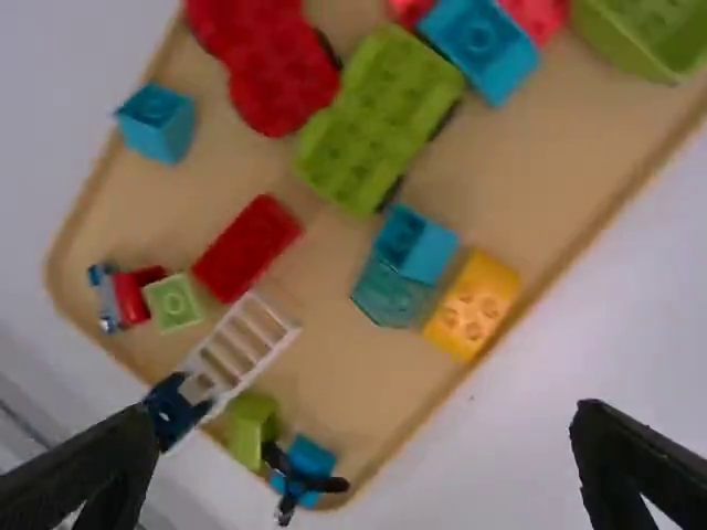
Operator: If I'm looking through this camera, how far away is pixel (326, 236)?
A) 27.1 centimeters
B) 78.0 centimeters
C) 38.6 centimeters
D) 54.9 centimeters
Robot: A) 27.1 centimeters
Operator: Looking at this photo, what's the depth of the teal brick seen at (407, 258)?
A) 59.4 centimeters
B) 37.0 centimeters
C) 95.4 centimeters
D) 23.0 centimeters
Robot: D) 23.0 centimeters
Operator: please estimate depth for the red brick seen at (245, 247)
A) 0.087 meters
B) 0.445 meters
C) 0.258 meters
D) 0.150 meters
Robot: C) 0.258 meters
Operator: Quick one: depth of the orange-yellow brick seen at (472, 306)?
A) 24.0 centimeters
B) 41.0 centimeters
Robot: A) 24.0 centimeters
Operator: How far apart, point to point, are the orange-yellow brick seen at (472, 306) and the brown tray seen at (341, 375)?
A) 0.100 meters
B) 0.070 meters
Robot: A) 0.100 meters
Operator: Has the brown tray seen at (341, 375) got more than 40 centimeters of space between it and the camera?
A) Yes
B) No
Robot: B) No
